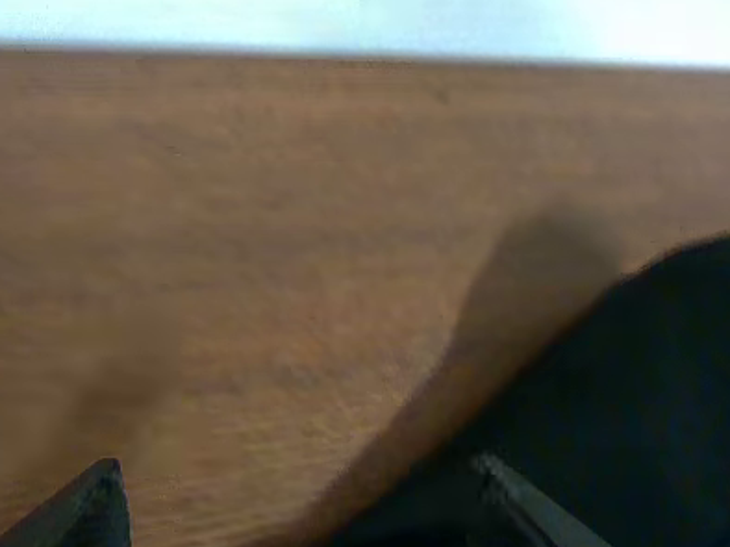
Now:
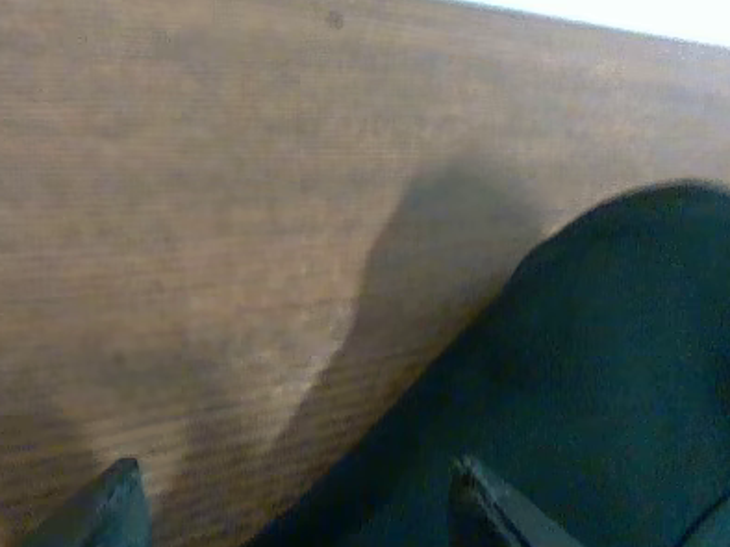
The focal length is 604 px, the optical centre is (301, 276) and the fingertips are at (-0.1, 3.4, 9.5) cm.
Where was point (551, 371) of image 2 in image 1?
[611, 390]
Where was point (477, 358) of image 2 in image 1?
[548, 377]
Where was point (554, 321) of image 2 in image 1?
[619, 350]
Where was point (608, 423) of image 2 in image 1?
[661, 437]
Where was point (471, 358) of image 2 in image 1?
[542, 377]
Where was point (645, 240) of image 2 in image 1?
[708, 285]
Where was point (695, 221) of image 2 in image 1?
out of view
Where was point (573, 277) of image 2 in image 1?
[639, 314]
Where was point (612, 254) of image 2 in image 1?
[676, 297]
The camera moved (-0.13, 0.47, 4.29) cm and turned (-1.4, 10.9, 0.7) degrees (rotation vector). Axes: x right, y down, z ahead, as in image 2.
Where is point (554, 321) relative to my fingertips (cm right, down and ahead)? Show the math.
Same point in image 1: (619, 350)
Lens distortion: small
With the camera's turn undone = (619, 350) rotated by (1.4, -10.9, -0.7) degrees = (484, 327)
Disparity in x = 484 - 554 = -70 px
Pixels from centre = 484 - 301 = 183 px
Depth = (focal length * move right - pixels from centre * move ahead) / disparity = (604 * (-0.13) - 183 * 4.29) / (-70) = (-78.52 - 785.07) / (-70) = -863.59 / (-70) = 12.3 cm
Right of the camera = (x - centre x) * depth / focal length = (554 - 301) * 12.3 / 604 = 5.2 cm
Down from the camera = (y - centre y) * depth / focal length = (321 - 276) * 12.3 / 604 = 0.9 cm
From the fingertips = (right, down, depth) - fingertips = (5.2, 0.9, 12.3) - (-0.1, 3.4, 9.5) = (5.3, -2.5, 2.8) cm
Between the fingers? no
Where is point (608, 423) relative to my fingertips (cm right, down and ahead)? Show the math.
Same point in image 1: (661, 437)
Lens distortion: small
With the camera's turn undone = (661, 437) rotated by (1.4, -10.9, -0.7) degrees = (520, 405)
Disparity in x = 520 - 608 = -88 px
Pixels from centre = 520 - 301 = 219 px
Depth = (focal length * move right - pixels from centre * move ahead) / disparity = (604 * (-0.13) - 219 * 4.29) / (-88) = (-78.52 - 939.51) / (-88) = -1018.03 / (-88) = 11.6 cm
Right of the camera = (x - centre x) * depth / focal length = (608 - 301) * 11.6 / 604 = 5.9 cm
Down from the camera = (y - centre y) * depth / focal length = (423 - 276) * 11.6 / 604 = 2.8 cm
From the fingertips = (right, down, depth) - fingertips = (5.9, 2.8, 11.6) - (-0.1, 3.4, 9.5) = (6.0, -0.6, 2.1) cm
Between the fingers? no
